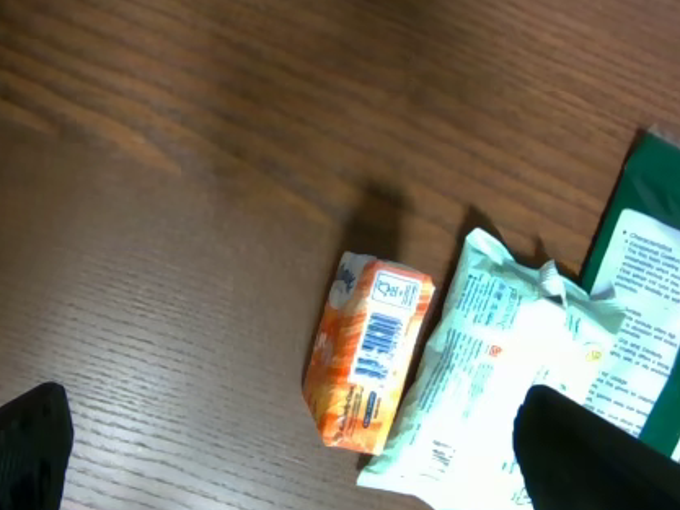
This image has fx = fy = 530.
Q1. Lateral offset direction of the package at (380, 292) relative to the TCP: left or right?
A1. right

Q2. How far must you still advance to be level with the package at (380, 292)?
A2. around 10.1 centimetres

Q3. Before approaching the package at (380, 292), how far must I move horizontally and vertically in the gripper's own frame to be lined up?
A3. right by 3.5 centimetres; down by 4.0 centimetres

